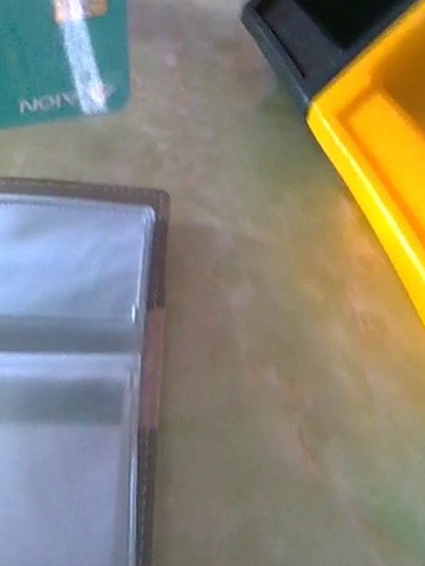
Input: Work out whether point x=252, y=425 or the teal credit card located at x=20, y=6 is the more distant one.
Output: point x=252, y=425
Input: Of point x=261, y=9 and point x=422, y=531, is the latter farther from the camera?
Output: nope
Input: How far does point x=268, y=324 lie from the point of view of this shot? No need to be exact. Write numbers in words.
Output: eighteen centimetres
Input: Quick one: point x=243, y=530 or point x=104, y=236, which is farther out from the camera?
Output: point x=104, y=236
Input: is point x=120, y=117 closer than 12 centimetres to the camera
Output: nope
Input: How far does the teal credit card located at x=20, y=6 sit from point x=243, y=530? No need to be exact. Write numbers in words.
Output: twelve centimetres
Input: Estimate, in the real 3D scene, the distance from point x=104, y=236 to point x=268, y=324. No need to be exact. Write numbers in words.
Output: six centimetres
